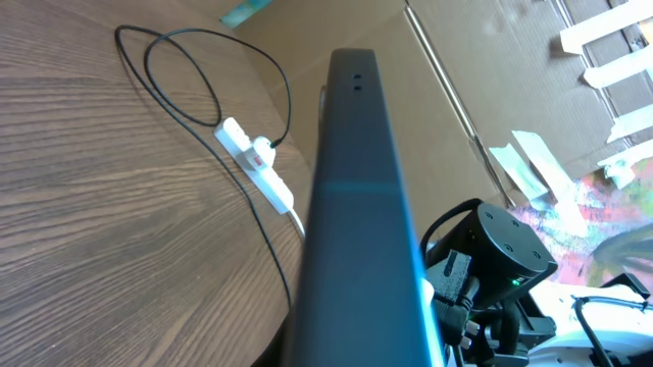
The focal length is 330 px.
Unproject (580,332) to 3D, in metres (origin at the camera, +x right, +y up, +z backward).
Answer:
(0.238, -0.140, -0.309)

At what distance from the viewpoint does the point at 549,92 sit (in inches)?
31.85

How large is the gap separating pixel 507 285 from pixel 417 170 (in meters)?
0.73

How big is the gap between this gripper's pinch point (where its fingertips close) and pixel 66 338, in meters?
0.25

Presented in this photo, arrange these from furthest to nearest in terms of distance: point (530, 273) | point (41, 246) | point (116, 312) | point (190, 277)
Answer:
point (190, 277)
point (116, 312)
point (41, 246)
point (530, 273)

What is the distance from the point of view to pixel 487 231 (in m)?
0.21

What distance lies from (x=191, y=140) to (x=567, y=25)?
876 millimetres

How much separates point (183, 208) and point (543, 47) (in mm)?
875

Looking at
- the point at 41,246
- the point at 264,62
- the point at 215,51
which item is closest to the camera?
the point at 41,246

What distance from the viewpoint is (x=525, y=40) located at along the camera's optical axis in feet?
2.61

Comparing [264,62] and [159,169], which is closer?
[159,169]

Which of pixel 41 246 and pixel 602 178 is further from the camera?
pixel 602 178

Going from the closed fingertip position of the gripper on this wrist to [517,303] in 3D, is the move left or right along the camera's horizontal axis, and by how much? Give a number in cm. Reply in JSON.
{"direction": "right", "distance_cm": 16.2}

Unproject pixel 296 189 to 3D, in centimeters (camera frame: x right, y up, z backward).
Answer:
(-7.3, -1.1, -78.8)

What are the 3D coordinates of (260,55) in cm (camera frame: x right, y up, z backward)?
(-19.2, 37.1, -95.3)

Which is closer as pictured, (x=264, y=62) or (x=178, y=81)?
(x=178, y=81)

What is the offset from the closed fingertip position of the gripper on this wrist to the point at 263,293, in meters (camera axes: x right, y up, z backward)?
(-0.091, -0.124, -0.384)

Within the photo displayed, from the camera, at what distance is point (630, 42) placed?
2.485ft

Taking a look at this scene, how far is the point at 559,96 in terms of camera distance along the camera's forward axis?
80.6 cm

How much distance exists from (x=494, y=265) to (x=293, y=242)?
0.47m

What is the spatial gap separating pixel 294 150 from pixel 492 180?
1.774ft

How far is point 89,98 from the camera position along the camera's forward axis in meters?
0.36

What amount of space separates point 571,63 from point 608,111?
0.15 meters

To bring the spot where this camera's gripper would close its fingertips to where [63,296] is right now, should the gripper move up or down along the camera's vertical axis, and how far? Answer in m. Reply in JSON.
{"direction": "down", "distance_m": 0.051}

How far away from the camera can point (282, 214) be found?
65.3 cm

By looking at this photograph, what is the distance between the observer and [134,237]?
0.33 meters

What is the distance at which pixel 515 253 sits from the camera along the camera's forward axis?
20.6 centimetres
